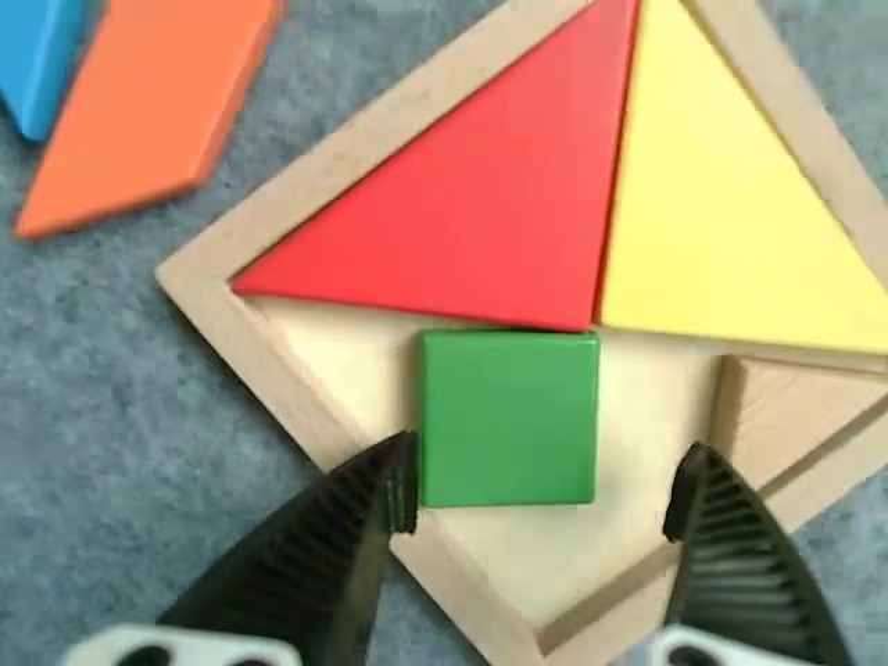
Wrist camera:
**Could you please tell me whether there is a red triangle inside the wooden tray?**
Yes, there is.

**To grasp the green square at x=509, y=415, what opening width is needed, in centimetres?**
About 3.7 cm

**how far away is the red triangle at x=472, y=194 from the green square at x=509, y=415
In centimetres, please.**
About 4.6 cm

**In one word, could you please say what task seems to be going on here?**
Puzzle

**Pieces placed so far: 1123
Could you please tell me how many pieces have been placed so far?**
1123 pieces

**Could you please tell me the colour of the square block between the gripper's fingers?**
The square block is green.

